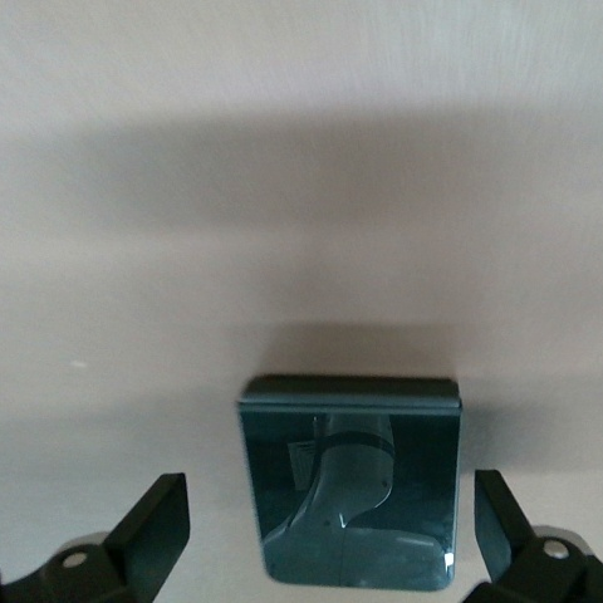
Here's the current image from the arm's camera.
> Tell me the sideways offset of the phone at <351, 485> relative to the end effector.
right 0.7 centimeters
